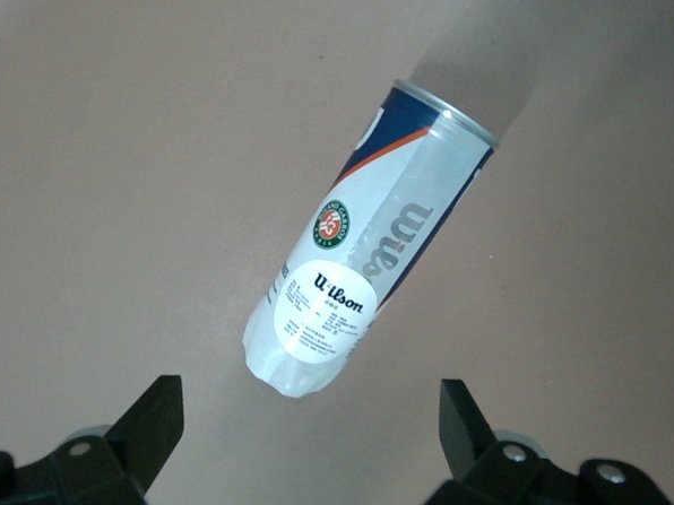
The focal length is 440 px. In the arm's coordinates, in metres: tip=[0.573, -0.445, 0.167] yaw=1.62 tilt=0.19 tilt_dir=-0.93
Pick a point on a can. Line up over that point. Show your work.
Can: pixel (420, 154)
Going straight down, the gripper lands at: (350, 306)
Gap right in the picture ≈ 0.041 m
Gap up in the picture ≈ 0.091 m
Picture right, in the arm's axes = (cos(yaw), sin(yaw)) = (cos(1.62), sin(1.62)) = (-0.049, 0.999)
Picture up, in the arm's axes = (-sin(yaw), cos(yaw)) = (-0.999, -0.049)
Move = gap right * picture right + gap up * picture up = 0.041 * (-0.049, 0.999) + 0.091 * (-0.999, -0.049) = (-0.093, 0.037) m
New position = tip + move = (0.573, -0.445) + (-0.093, 0.037) = (0.480, -0.408) m
Distance to move = sqrt((-0.093)^2 + 0.037^2) = 0.100 m
Lined up before the move (within 0.02 m)? 0.100 >= 0.02, so no
